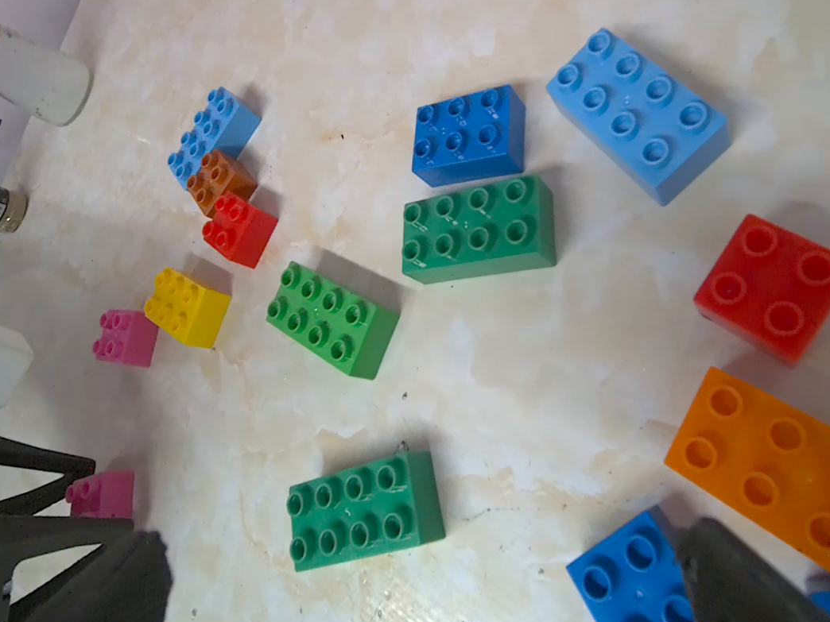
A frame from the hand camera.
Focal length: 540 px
<question>On a round trip from its current spot to the blue brick at (x=657, y=129) and back, does the gripper's outbound leg head left in the camera view? Format: JSON</question>
<answer>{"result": "no"}</answer>
<question>To nest the pink brick at (x=101, y=497) onto the blue brick at (x=657, y=129), which horizontal direction must the pink brick at (x=101, y=497) move as the camera sees it: right or left? Format: JSON</question>
<answer>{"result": "right"}</answer>
<question>To find the pink brick at (x=101, y=497) in the image after spotting the long green brick at (x=371, y=511), should I look left or right? Format: JSON</question>
<answer>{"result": "left"}</answer>
<question>If a depth map placed the pink brick at (x=101, y=497) at the distance where the blue brick at (x=657, y=129) really is, would the mapped distance for the pink brick at (x=101, y=497) be too low or too high? Format: JSON</question>
<answer>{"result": "too low"}</answer>
<question>Someone ordered these by distance from the lens, farthest first: the pink brick at (x=101, y=497), then the blue brick at (x=657, y=129). Is that correct or wrong? Format: JSON</question>
<answer>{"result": "correct"}</answer>
